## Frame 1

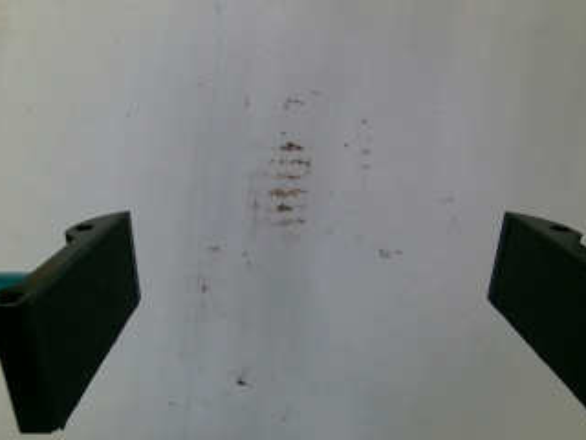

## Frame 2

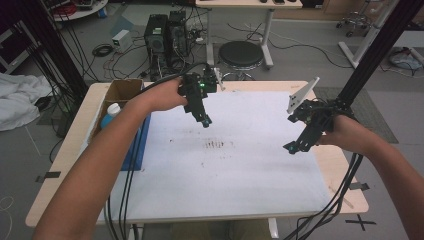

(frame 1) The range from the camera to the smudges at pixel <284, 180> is 29.5cm.
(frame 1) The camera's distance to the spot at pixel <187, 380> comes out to 30.1cm.
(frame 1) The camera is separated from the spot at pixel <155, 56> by 29.9cm.
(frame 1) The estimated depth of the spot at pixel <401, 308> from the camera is 29.1cm.
